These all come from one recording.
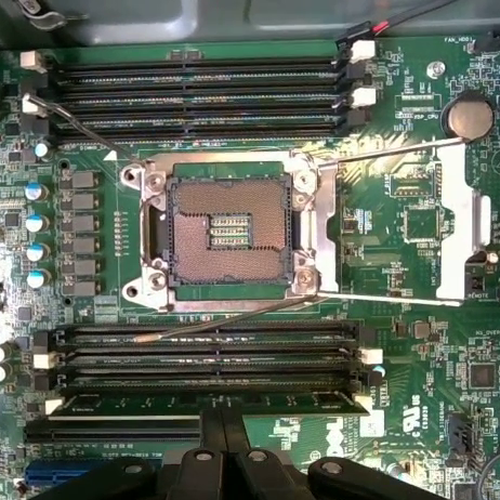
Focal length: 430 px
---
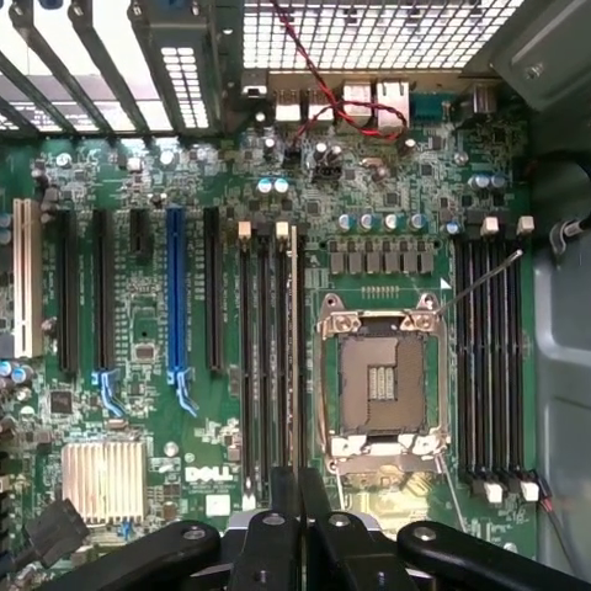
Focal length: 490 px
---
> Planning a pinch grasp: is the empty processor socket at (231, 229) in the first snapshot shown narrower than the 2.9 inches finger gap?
Yes.
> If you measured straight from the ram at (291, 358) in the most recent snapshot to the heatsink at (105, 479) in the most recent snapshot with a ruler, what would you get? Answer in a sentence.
Between the ram at (291, 358) in the most recent snapshot and the heatsink at (105, 479) in the most recent snapshot, the distance is 4.9 inches.
